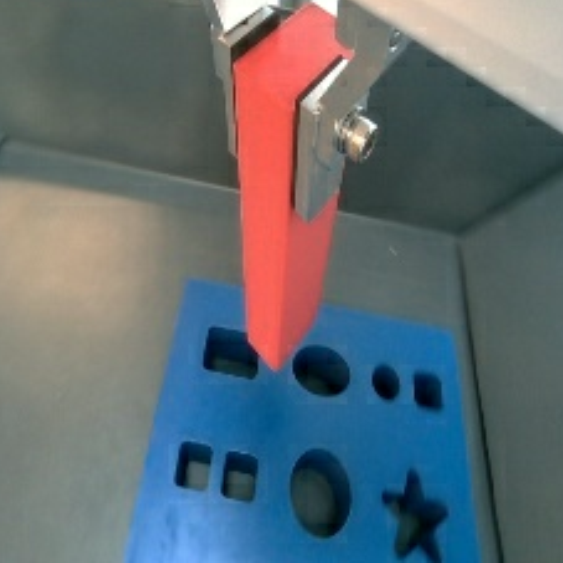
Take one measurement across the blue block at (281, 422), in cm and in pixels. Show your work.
Actual size ≈ 23.0 cm
Opposite edges: (155, 422), (462, 422)
Size in the image = 462 − 155 = 307 px
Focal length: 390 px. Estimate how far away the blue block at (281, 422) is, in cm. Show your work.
Depth = focal length × actual size ÷ size in the image = 390 × 23.0 ÷ 307 = 29.2 cm
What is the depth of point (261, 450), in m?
0.275
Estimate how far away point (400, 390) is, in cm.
30.1
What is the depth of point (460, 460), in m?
0.280
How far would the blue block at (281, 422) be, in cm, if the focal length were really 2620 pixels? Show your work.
Depth = focal length × actual size ÷ size in the image = 2620 × 23.0 ÷ 307 = 196.3 cm
